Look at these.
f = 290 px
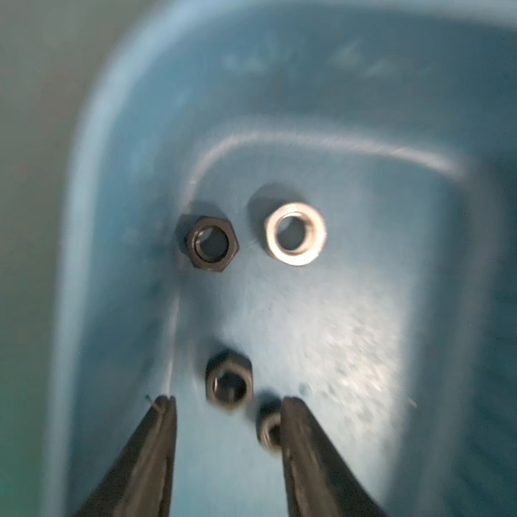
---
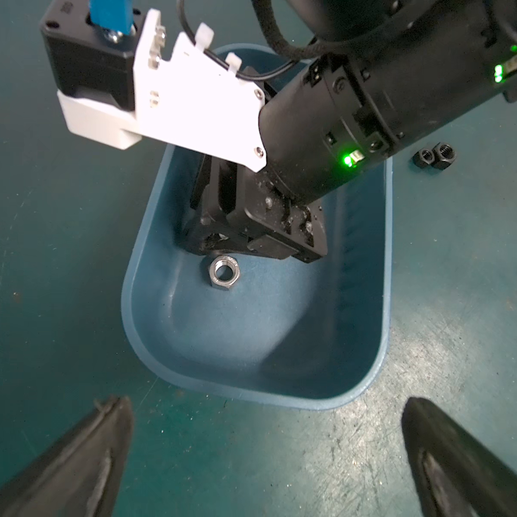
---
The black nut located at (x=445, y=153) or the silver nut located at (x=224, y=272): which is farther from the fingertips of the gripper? the black nut
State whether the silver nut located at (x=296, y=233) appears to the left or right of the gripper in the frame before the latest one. right
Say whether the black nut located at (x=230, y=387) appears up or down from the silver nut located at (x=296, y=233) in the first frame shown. down
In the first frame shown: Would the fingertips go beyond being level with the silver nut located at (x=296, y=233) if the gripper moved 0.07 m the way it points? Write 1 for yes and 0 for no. 1
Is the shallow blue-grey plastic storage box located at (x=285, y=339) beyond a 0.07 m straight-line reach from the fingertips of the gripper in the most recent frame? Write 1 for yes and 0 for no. 1
